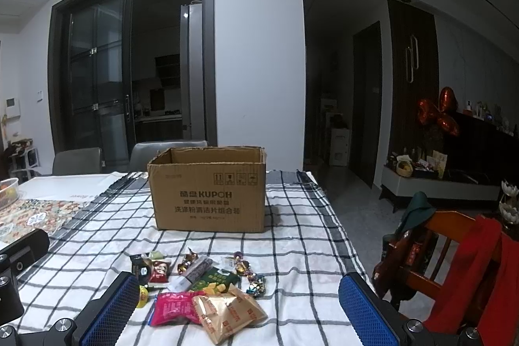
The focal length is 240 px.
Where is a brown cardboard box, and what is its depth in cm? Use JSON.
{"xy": [221, 183], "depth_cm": 45.4}
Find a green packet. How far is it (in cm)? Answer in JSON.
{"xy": [217, 275], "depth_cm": 36.6}
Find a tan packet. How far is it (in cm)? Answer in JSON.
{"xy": [223, 314], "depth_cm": 27.1}
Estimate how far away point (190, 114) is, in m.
1.764
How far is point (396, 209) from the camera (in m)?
2.123
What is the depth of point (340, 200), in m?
2.395
